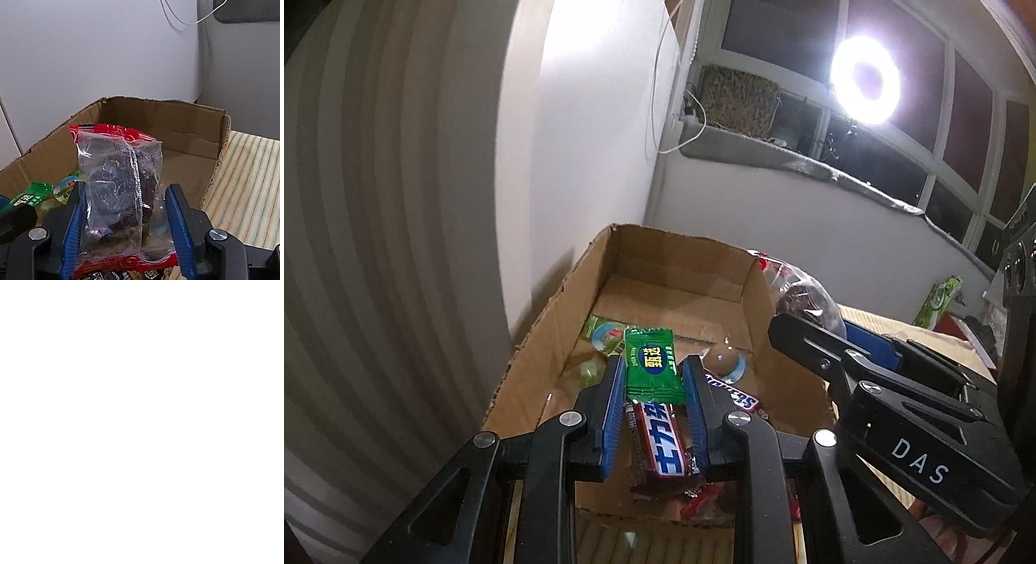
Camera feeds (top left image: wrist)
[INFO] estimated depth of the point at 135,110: 30 centimeters.
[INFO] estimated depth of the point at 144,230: 10 centimeters.
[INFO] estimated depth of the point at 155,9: 42 centimeters.
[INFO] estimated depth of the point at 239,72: 65 centimeters.
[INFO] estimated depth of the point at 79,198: 10 centimeters.
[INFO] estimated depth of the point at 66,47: 27 centimeters.
